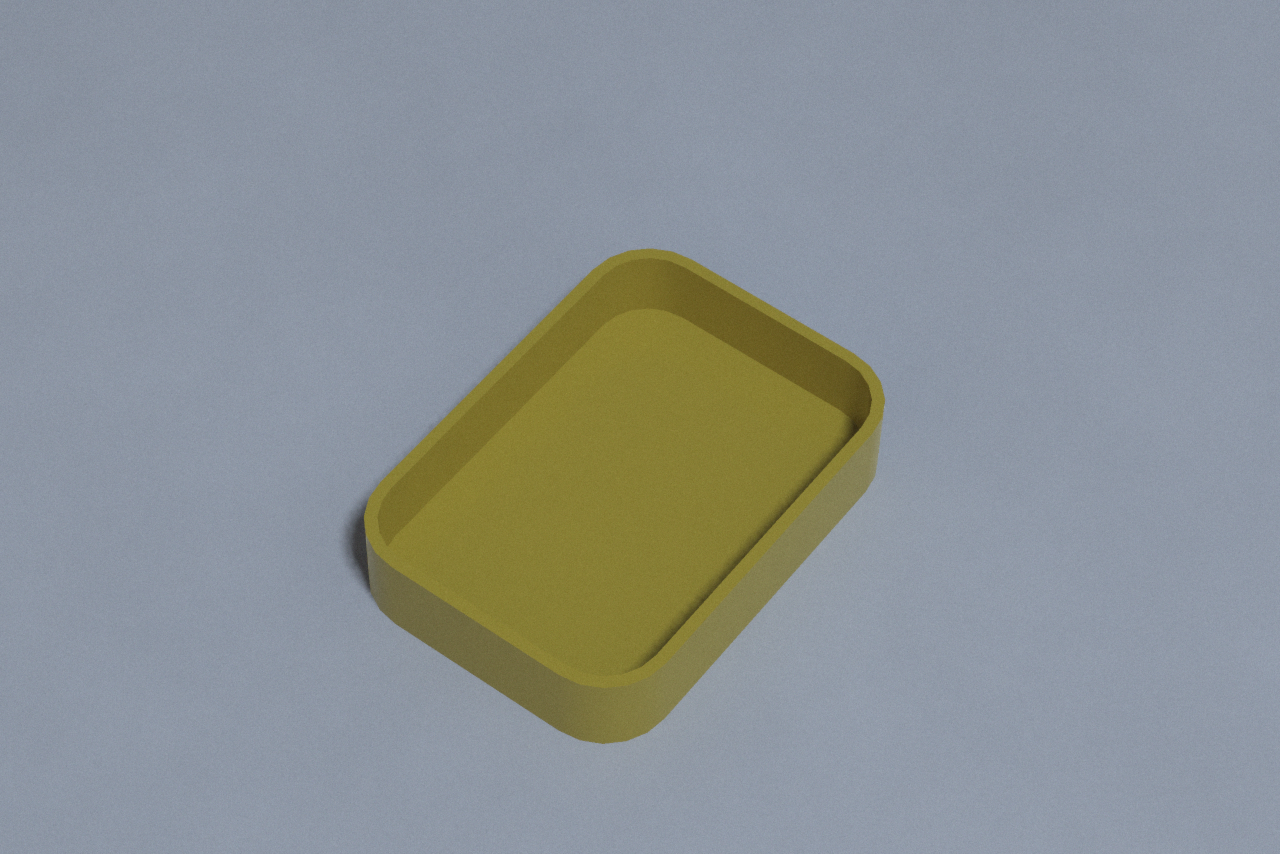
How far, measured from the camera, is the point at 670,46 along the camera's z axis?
0.697 m

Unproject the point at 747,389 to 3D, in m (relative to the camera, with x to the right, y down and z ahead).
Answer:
(0.021, -0.007, 0.638)

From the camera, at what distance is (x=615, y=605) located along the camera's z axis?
607 mm

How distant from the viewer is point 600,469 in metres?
0.626

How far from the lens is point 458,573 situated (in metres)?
0.611

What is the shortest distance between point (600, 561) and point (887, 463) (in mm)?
60

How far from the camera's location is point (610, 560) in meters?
0.613

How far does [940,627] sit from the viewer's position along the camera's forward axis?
0.609 meters

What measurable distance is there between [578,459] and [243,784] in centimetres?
9.1

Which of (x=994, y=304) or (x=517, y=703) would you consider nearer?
(x=517, y=703)

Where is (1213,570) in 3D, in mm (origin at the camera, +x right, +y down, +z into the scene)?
(106, 27, 618)

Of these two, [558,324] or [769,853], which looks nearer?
[769,853]

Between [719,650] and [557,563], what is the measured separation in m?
0.035

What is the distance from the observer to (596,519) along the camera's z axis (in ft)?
2.031

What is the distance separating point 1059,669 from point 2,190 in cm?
23.3

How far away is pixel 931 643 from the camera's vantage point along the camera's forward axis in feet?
1.992

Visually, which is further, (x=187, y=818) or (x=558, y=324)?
(x=558, y=324)
